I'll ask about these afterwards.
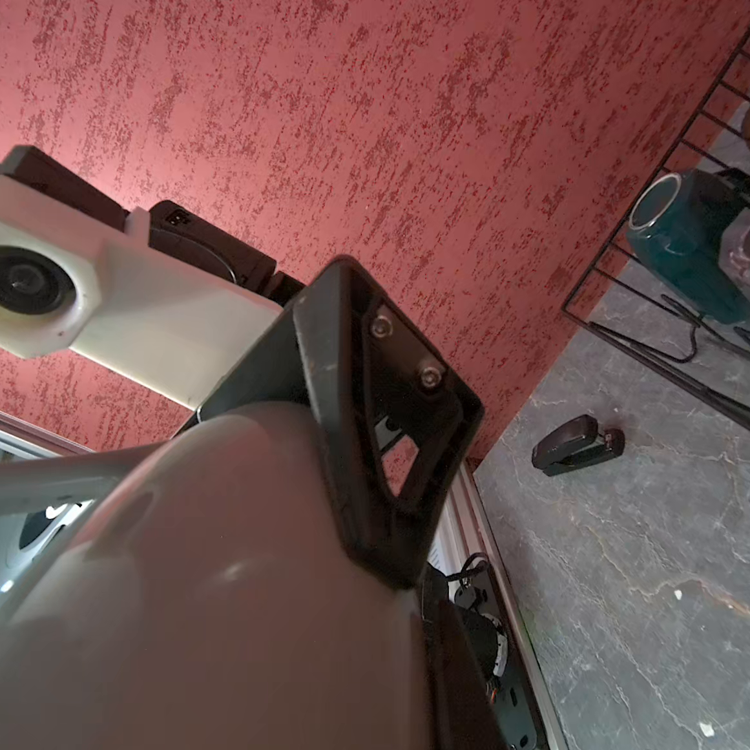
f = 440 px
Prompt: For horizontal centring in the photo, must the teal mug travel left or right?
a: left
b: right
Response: a

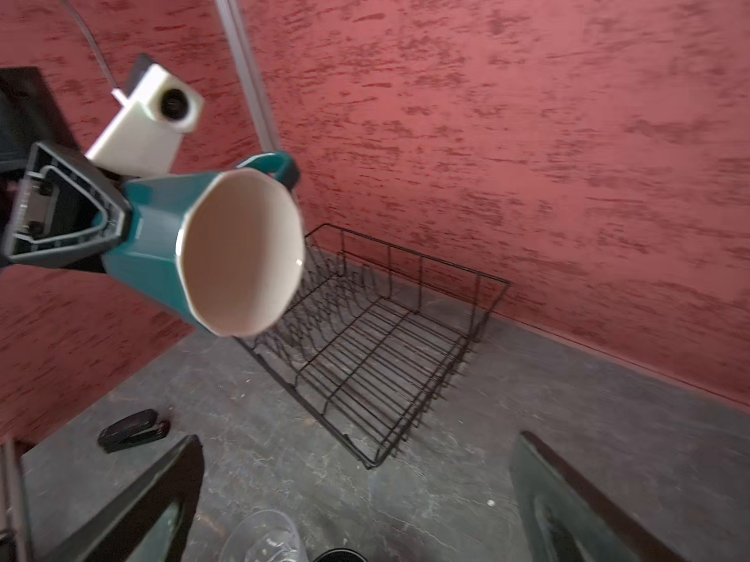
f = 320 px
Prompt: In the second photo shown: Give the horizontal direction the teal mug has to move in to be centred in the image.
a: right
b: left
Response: a

